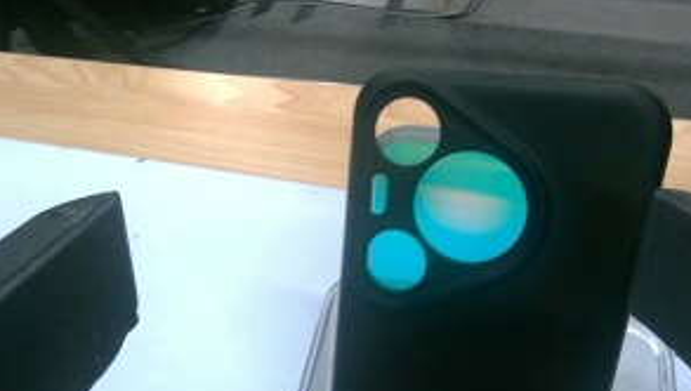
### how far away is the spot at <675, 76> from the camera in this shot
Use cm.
131.3 cm

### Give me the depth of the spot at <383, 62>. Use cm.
146.2 cm

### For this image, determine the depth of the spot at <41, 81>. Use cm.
41.0 cm

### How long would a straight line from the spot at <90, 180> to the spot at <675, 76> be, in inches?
56.9 in

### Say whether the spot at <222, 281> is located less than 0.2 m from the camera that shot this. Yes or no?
no

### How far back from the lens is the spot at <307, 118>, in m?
0.349 m

